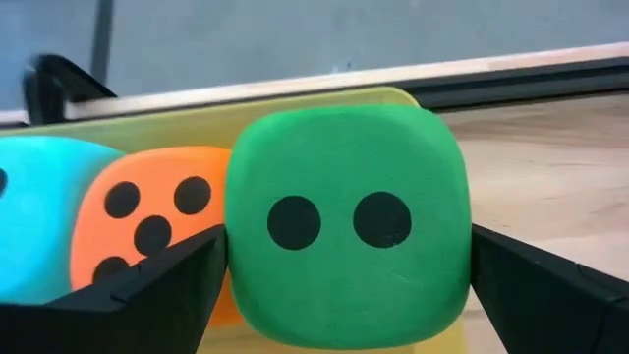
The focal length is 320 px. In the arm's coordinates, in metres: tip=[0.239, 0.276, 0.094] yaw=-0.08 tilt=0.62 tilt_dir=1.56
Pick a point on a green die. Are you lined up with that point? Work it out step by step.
Green die: pixel (348, 221)
Spot straight below the gripper: (346, 235)
Offset right in the image ~ 0.000 m
Offset up in the image ~ 0.002 m
Image right, in the arm's axes = (cos(yaw), sin(yaw)) = (cos(-0.08), sin(-0.08)) = (0.997, -0.080)
Image up, in the arm's axes = (-sin(yaw), cos(yaw)) = (0.080, 0.997)
Move = offset right * image right + offset up * image up = 0.000 * (0.997, -0.080) + 0.002 * (0.080, 0.997) = (0.000, 0.002) m
Goal = tip + move = (0.239, 0.276) + (0.000, 0.002) = (0.239, 0.278) m
Length of the move = sqrt(0.000**2 + 0.002**2) = 0.002 m
Lined up (within 0.02 m)? 0.002 < 0.02, so yes
